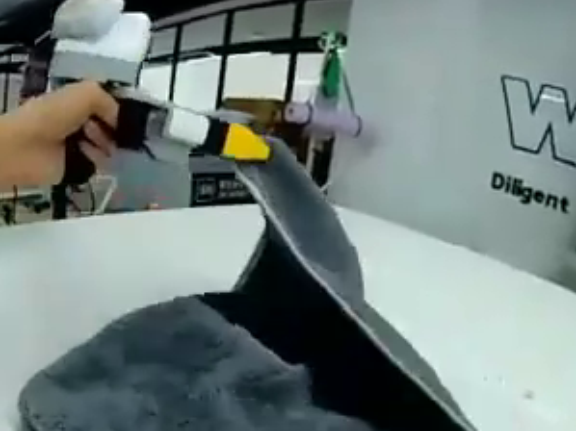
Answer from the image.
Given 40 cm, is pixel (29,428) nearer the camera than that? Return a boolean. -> True
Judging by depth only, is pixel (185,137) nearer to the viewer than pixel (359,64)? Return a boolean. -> True
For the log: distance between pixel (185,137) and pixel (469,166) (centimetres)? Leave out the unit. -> 248.7
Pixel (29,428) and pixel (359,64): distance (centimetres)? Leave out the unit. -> 283.1
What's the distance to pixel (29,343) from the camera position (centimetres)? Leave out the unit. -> 27.0
